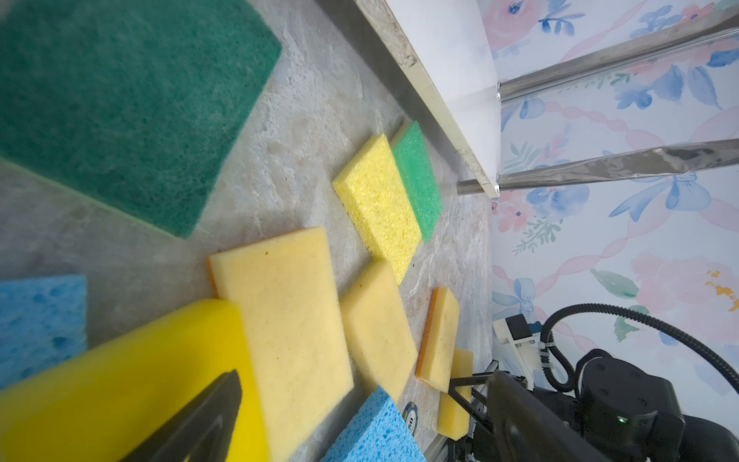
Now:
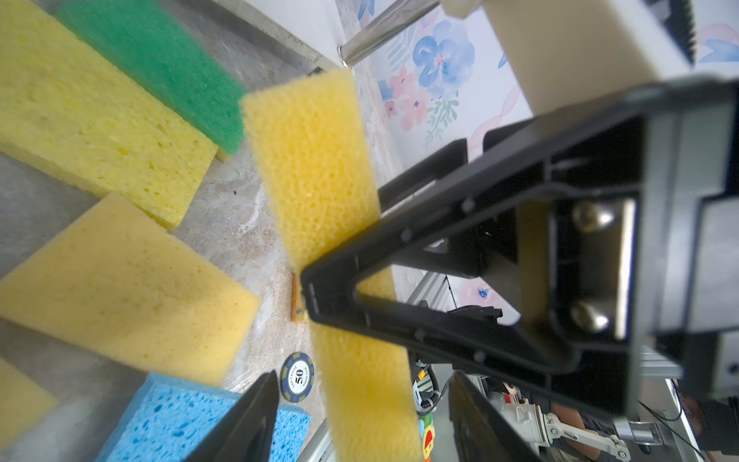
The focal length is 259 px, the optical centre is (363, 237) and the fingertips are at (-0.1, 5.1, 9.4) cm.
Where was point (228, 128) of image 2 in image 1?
[428, 223]
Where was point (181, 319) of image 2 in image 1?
[391, 354]
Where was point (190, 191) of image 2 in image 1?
[407, 264]
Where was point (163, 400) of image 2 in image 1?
[388, 410]
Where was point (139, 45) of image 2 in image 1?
[412, 167]
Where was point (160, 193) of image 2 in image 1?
[398, 263]
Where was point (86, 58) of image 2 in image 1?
[395, 176]
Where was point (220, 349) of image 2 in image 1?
[398, 382]
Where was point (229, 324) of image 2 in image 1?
[404, 366]
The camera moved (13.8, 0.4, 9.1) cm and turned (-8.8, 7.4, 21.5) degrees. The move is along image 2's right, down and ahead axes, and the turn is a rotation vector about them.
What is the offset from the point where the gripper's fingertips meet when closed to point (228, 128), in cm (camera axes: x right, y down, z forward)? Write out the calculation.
Match in image 1: (428, 223)
Lens distortion: small
Corrected for the turn = (428, 223) rotated by (8.8, -7.4, -21.5) degrees = (378, 167)
Shift in x = 378 - 228 = 150 px
Pixels from centre = 378 - 363 = 15 px
Depth = (focal length × move right - pixels from centre × move ahead) / shift = (259 × 13.8 - 15 × 9.1) / 150 = (3574.2 - 136.5) / 150 = 3437.7 / 150 = 22.9 cm
Right of the camera ≈ -12.0 cm
Down from the camera ≈ -9.1 cm
Offset = (right, down, depth) - fingertips = (-12.0, -9.1, 22.9) - (-0.1, 5.1, 9.4) = (-11.9, -14.2, 13.5) cm
Between the fingers? no
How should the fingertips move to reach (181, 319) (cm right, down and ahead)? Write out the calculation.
Match in image 1: (391, 354)
Lens distortion: small
Corrected for the turn = (391, 354) rotated by (8.8, -7.4, -21.5) degrees = (389, 297)
Shift in x = 389 - 181 = 208 px
Pixels from centre = 389 - 363 = 26 px
Depth = (focal length × move right - pixels from centre × move ahead) / shift = (259 × 13.8 - 26 × 9.1) / 208 = (3574.2 - 236.6) / 208 = 3337.6 / 208 = 16.0 cm
Right of the camera ≈ -11.3 cm
Down from the camera ≈ 4.8 cm
Offset = (right, down, depth) - fingertips = (-11.3, 4.8, 16.0) - (-0.1, 5.1, 9.4) = (-11.2, -0.3, 6.6) cm
Between the fingers? no
